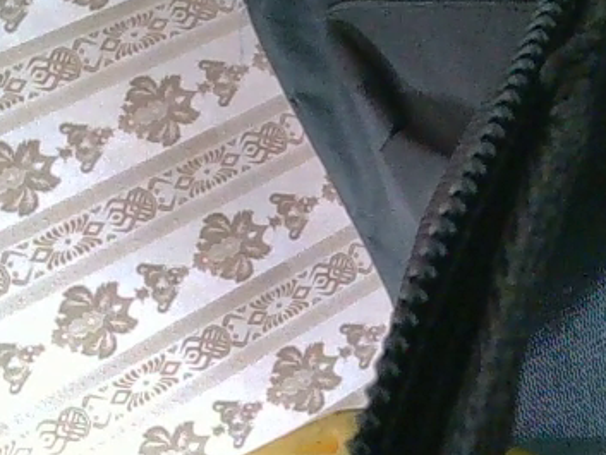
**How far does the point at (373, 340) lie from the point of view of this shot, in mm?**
I'd say 654 mm.

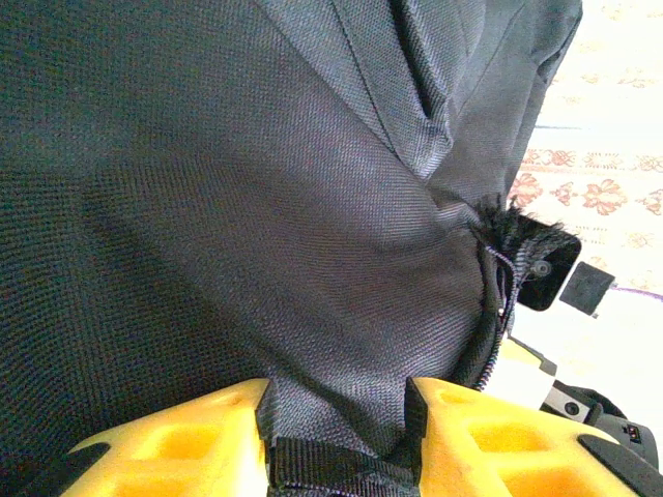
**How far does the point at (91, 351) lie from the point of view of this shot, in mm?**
I'd say 78 mm.

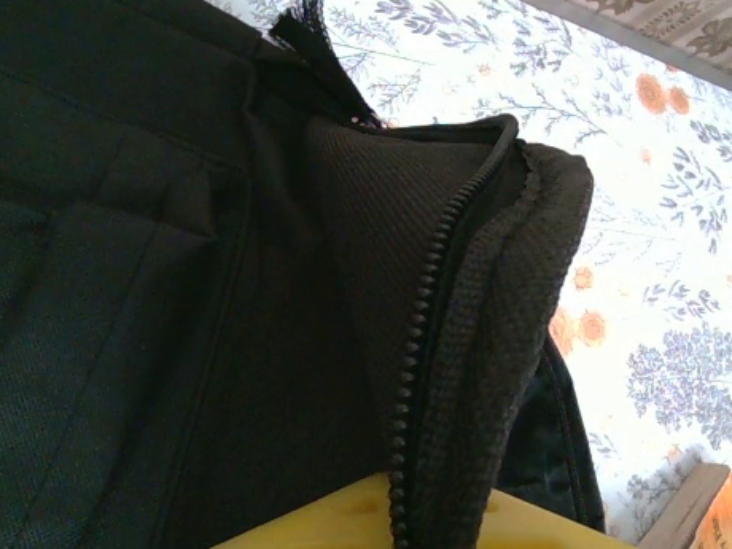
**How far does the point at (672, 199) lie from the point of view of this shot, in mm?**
I'd say 531 mm.

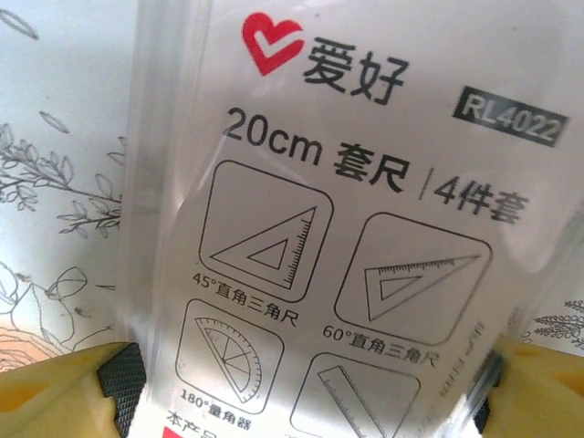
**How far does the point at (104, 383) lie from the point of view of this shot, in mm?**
I'd say 75 mm.

